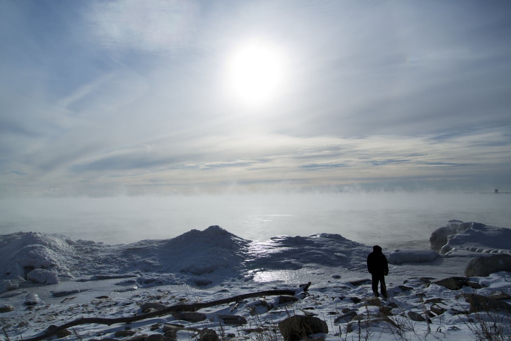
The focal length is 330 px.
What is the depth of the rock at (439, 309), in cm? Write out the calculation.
Edges: (430, 306), (443, 313)
Real span ≈ 29.3 cm
Apparent span = √((443 − 430)² + (313 − 306)²) = 15 px
Depth = focal length × real span ÷ apparent span = 330 × 29.3 ÷ 15 = 644.6 cm
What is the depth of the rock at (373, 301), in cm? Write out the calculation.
Edges: (365, 301), (380, 301)
Real span ≈ 32.1 cm
Apparent span = 380 − 365 = 15 px
Depth = focal length × real span ÷ apparent span = 330 × 32.1 ÷ 15 = 706.2 cm
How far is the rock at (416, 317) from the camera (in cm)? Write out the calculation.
Edges: (407, 313), (426, 320)
Real span ≈ 37.6 cm
Apparent span = √((426 − 407)² + (320 − 313)²) = 20 px
Depth = focal length × real span ÷ apparent span = 330 × 37.6 ÷ 20 = 620.4 cm
